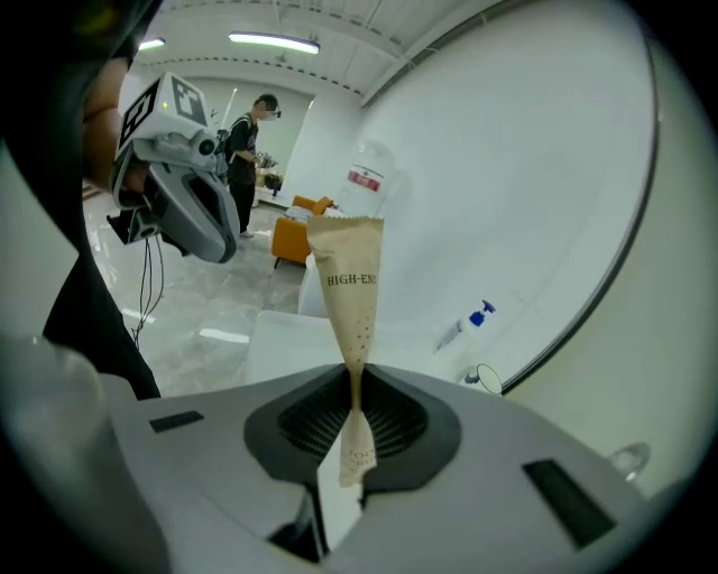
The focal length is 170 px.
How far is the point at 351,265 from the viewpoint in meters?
0.104

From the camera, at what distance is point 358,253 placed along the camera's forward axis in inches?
4.16

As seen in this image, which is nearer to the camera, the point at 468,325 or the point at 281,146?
the point at 468,325

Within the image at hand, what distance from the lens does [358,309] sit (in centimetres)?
10.3

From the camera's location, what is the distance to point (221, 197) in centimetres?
13.1

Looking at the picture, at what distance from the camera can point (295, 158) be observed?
9.165ft

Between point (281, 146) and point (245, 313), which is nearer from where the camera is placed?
point (245, 313)

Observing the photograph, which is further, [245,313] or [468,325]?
[245,313]

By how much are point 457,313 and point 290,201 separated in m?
3.685

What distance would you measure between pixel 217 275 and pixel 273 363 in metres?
1.608

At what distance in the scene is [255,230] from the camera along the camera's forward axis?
2.192 meters

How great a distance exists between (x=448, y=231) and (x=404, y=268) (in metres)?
0.255

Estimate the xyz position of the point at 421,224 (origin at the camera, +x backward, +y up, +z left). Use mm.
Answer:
(-705, 256, -275)

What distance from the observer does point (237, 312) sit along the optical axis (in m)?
1.129

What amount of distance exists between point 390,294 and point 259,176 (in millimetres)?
3652

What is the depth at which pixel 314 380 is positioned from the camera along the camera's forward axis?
0.080 metres

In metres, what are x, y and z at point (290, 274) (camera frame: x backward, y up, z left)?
(-1.770, 0.092, 0.755)
